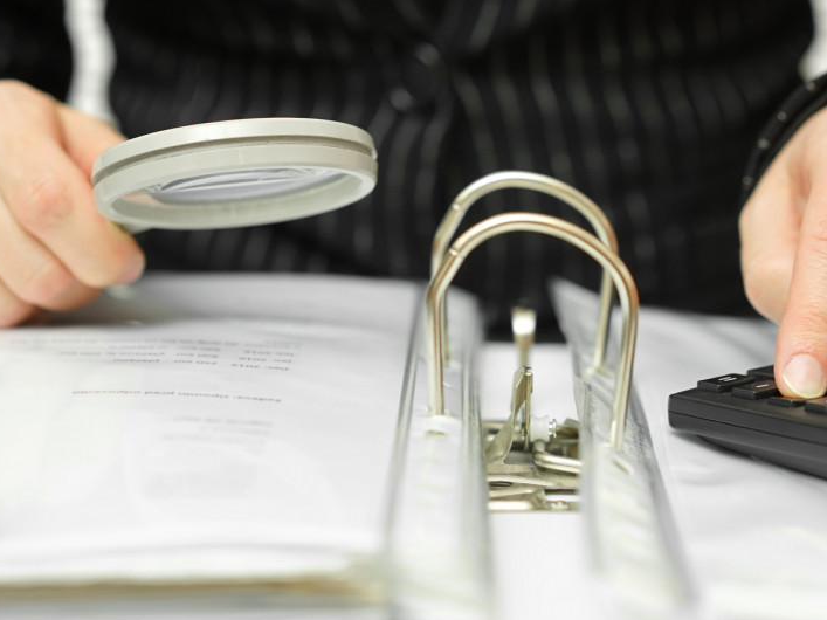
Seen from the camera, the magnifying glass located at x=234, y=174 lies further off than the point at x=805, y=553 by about 9.6 cm.
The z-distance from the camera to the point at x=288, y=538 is 28.4 cm.
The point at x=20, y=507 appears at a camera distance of 29.8 cm.
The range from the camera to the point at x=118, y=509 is 29.4 cm.
